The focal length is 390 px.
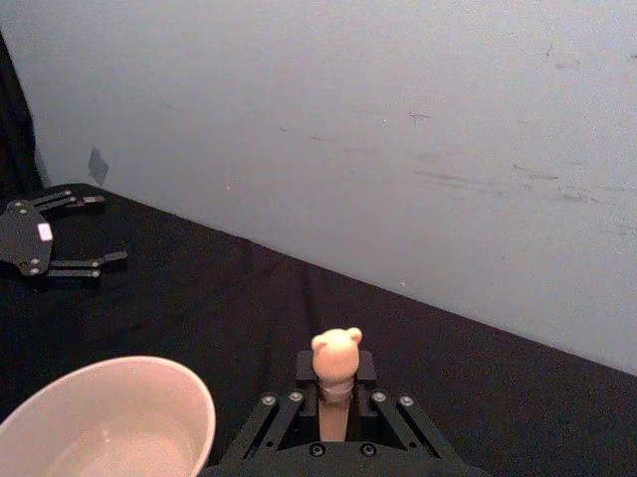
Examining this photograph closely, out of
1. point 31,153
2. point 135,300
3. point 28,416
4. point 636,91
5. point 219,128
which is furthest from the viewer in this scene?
point 31,153

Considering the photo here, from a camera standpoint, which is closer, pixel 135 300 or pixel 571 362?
pixel 571 362

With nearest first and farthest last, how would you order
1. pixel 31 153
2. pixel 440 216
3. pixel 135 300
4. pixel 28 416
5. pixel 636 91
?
pixel 28 416, pixel 636 91, pixel 440 216, pixel 135 300, pixel 31 153

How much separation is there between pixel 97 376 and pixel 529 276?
41.2 cm

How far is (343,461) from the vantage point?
0.307 feet

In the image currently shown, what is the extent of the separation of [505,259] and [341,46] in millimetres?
290

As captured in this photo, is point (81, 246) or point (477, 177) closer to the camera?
point (477, 177)

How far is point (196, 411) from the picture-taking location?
10.49 inches

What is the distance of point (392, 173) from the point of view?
44.9 centimetres

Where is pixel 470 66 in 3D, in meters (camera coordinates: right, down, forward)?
(0.145, -0.162, 0.365)

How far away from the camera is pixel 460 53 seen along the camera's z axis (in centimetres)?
36.5

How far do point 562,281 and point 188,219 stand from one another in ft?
1.810

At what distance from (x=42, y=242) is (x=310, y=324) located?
0.874 feet

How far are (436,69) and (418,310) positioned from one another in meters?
0.267

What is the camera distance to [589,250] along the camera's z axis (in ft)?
1.228

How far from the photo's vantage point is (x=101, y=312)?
0.447 meters

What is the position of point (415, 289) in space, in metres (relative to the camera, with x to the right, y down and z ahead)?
(0.125, 0.064, 0.493)

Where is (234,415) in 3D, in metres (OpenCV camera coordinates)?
(-0.070, 0.152, 0.334)

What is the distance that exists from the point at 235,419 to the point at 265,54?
404 millimetres

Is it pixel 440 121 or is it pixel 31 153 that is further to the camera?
pixel 31 153

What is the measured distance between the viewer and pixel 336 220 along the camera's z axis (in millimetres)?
515

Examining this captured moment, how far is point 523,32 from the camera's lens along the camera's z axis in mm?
335

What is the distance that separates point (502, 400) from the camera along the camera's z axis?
35.6 cm
